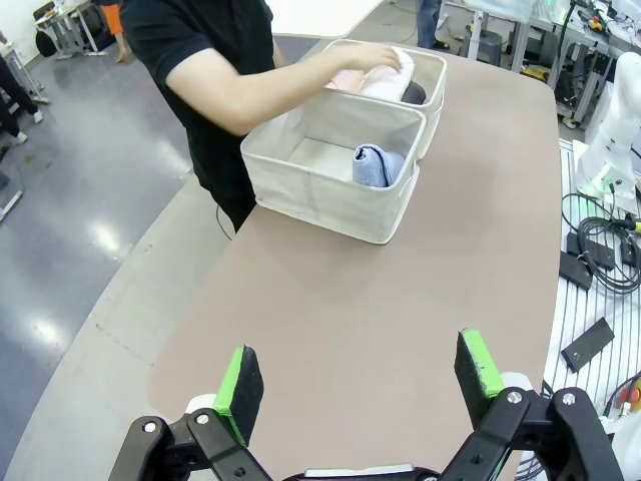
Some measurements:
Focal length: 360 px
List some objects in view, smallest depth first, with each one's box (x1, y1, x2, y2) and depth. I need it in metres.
blue rolled cloth: [353, 144, 405, 187], 0.505 m
black rectangular plastic part: [561, 318, 614, 373], 0.599 m
black rectangular plastic part: [559, 252, 593, 291], 0.705 m
black rectangular plastic part: [620, 242, 636, 268], 0.708 m
black rectangular plastic part: [566, 232, 615, 271], 0.712 m
white fabric storage bin: [241, 91, 426, 244], 0.757 m
white fabric storage bin: [328, 39, 447, 160], 0.757 m
dark gray rolled cloth: [402, 81, 427, 105], 0.760 m
pink rolled cloth: [327, 69, 366, 93], 0.804 m

